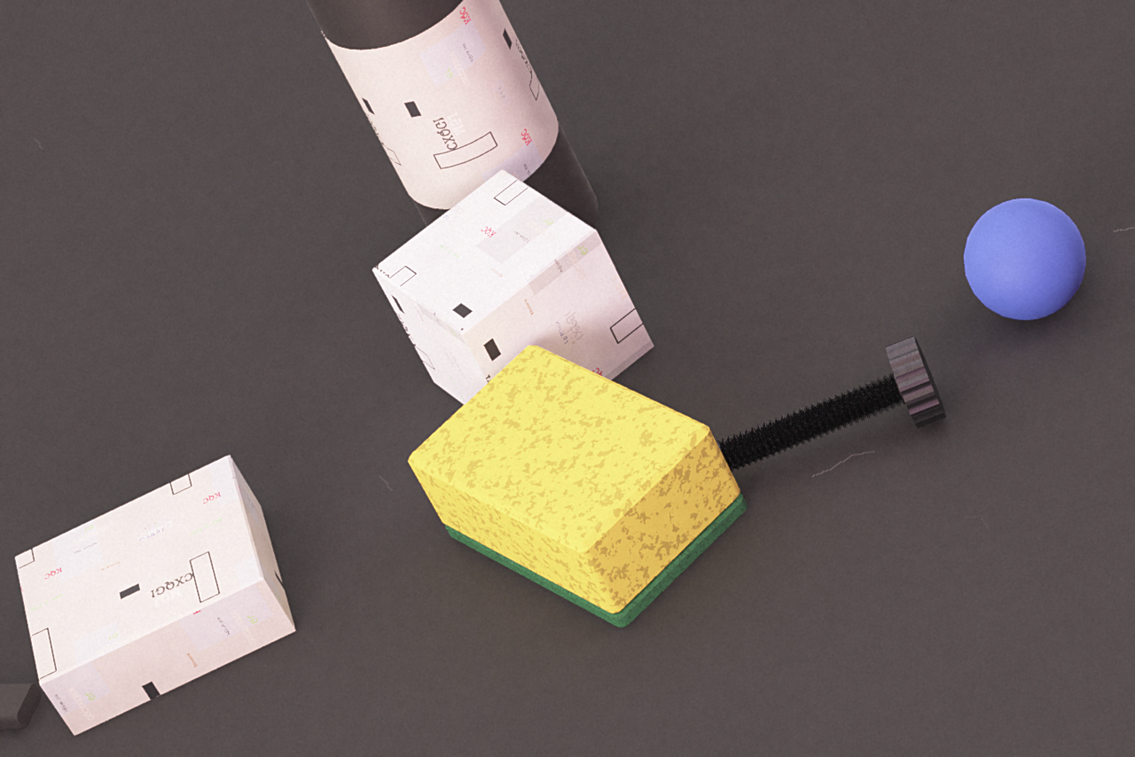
Point 317,261 vs the bolt at 845,409: is the first one nearer the camera? Answer in JSON. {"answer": false}
is the camera less than 3 m away from the box at 510,290
Answer in JSON. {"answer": true}
Say the depth of the ball at 1024,259. (Unit: meters) Answer in JSON. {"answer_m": 1.28}
Let me know the depth of point 1032,293. (Unit: meters) Answer in JSON. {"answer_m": 1.28}
please estimate depth for point 353,535
(Unit: meters) Answer in JSON. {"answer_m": 1.36}
How far away from the viewer does point 32,703 sit (meters)? Answer in JSON. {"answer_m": 1.35}
